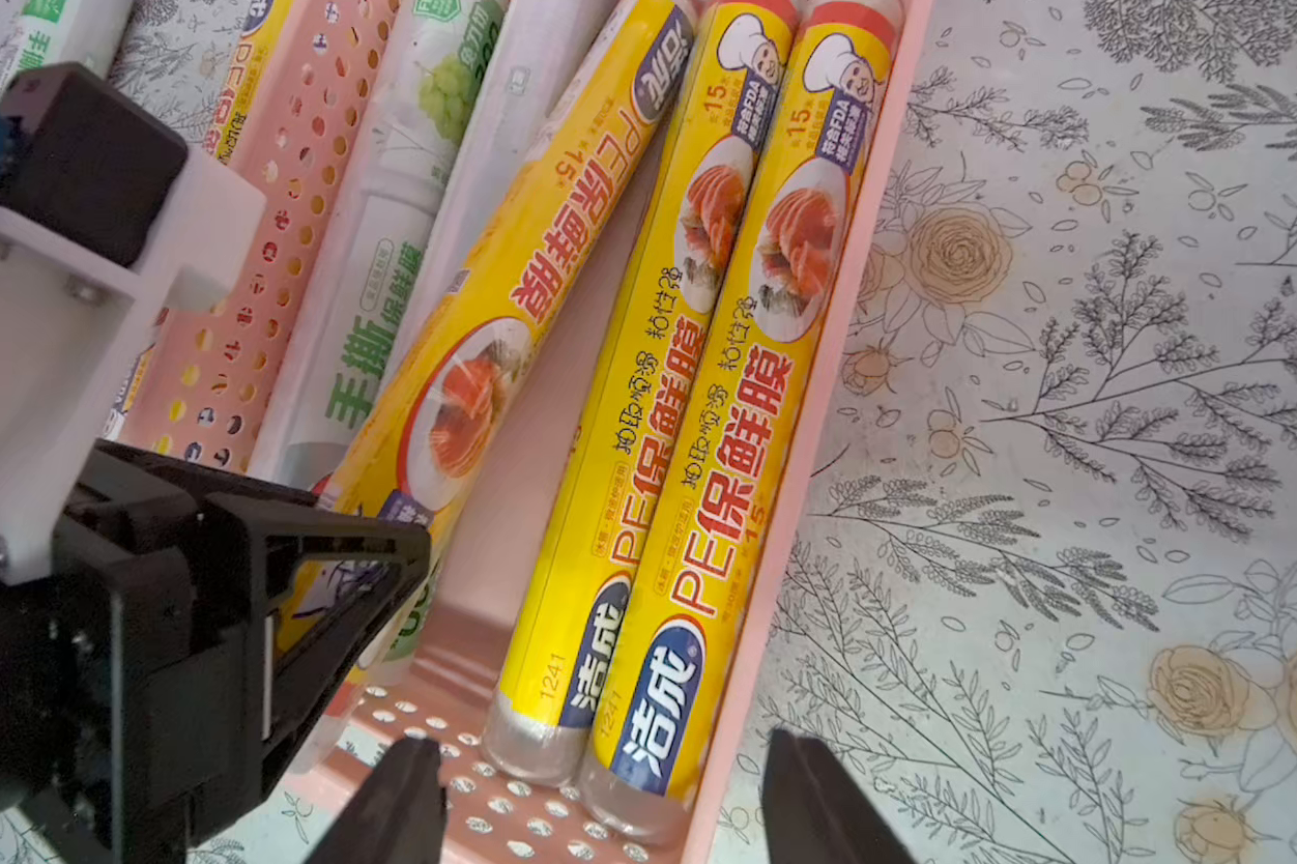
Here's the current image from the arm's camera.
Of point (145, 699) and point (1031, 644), point (1031, 644) is lower.
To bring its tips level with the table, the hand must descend 19.2 centimeters.
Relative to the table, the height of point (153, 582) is 18.3 centimeters.
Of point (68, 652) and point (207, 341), point (68, 652) is higher.
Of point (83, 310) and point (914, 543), point (83, 310) is higher.
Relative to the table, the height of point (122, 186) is 19.2 centimeters.
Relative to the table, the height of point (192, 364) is 6.4 centimeters.
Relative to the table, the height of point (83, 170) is 19.8 centimeters.
